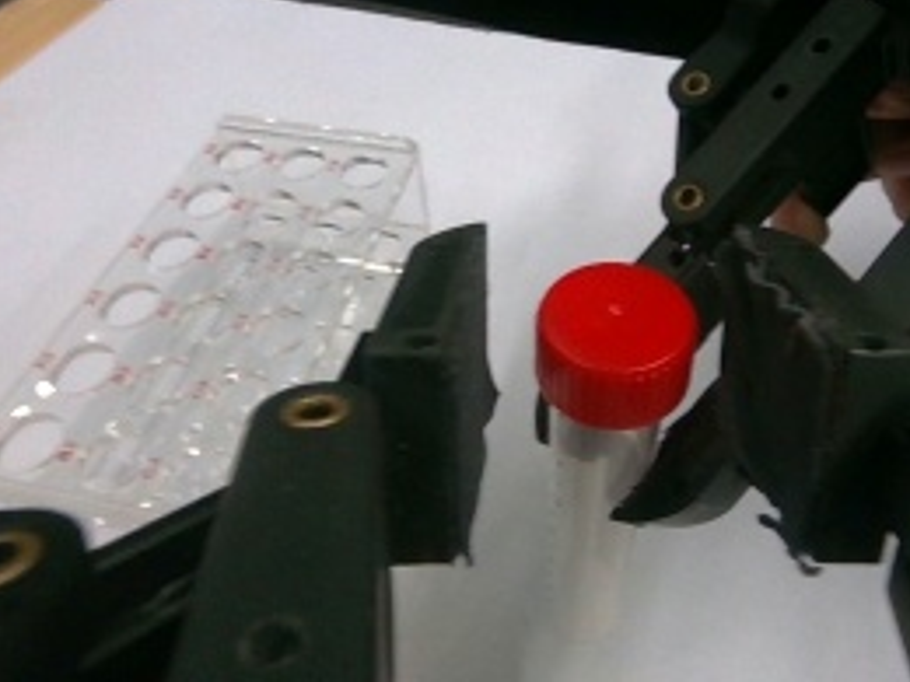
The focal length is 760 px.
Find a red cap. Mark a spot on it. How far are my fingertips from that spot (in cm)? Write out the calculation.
Where the fingertips would meet: pixel (603, 313), depth ≈ 11.4 cm
Red cap: pixel (617, 323), depth ≈ 9.7 cm
Forward = object depth − fingertip depth = 9.7 − 11.4 = -1.7 cm
Right of the fingertips ≈ 0.0 cm
Down from the fingertips ≈ 0.0 cm
Total distance = √(forward² + right² + down²) = √((-1.7)² + 0.0² + 0.0²) = 1.7 cm
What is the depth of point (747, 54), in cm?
13.5
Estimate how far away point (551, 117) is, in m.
0.406
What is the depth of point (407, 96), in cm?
41.8
